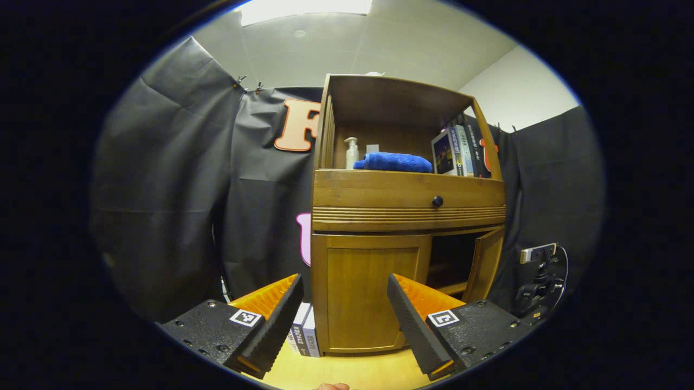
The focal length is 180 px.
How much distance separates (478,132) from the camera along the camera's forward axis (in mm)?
453

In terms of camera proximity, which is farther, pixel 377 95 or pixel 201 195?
pixel 377 95

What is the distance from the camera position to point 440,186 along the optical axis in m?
0.35

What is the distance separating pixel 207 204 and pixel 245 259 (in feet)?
0.88

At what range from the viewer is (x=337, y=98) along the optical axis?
0.56 metres

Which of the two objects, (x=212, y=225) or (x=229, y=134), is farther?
(x=229, y=134)

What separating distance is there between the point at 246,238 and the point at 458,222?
659mm

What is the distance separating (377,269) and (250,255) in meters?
0.46

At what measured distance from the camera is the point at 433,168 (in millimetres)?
677

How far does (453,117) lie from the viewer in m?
0.56

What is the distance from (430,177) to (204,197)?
613 mm

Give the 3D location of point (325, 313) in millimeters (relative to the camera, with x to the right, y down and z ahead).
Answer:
(-53, 335, 343)

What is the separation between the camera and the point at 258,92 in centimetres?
68.1

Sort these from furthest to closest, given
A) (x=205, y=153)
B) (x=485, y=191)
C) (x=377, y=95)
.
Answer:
(x=377, y=95) → (x=205, y=153) → (x=485, y=191)

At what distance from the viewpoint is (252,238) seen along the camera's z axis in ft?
1.80

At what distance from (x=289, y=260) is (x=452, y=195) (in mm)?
605

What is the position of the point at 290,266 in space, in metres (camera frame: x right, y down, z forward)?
(-0.219, 0.310, 0.609)

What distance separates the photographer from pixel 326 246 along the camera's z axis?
0.36 m

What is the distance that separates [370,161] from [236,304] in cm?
38.4

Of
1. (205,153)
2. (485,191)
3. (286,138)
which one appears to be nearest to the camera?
(485,191)

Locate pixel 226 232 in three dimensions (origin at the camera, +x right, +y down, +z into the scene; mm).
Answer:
(-418, 138, 494)

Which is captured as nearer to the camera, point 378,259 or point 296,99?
point 378,259

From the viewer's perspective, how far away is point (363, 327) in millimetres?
346
